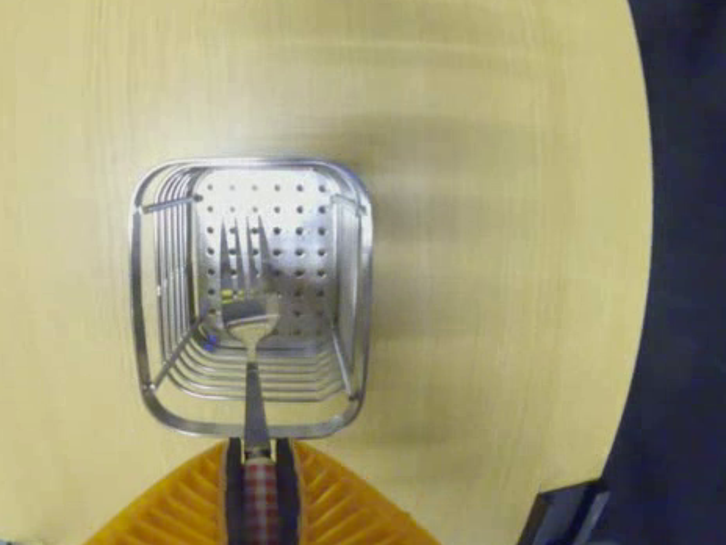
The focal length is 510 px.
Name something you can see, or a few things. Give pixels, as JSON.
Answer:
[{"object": "fork", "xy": [252, 357]}, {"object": "wire cutlery holder", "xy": [166, 279]}]

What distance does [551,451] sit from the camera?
296mm

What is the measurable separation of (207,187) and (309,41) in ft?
0.333

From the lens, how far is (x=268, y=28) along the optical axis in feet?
0.747

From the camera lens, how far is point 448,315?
268 mm

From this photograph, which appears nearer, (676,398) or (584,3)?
(584,3)

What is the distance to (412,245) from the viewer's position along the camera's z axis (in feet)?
0.847

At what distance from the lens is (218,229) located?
0.778 ft

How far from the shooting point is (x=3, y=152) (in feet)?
0.718

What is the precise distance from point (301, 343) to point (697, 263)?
55.0 centimetres

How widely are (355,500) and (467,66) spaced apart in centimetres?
23.8

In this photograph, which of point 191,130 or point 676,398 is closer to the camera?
point 191,130

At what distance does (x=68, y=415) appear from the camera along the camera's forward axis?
252 millimetres

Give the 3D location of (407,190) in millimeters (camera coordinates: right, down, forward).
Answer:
(23, -47, 253)

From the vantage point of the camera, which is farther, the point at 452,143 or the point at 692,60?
the point at 692,60

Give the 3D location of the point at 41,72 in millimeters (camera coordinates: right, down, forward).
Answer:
(-173, -123, 213)

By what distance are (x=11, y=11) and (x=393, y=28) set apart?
0.224 m

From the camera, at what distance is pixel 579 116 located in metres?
0.260
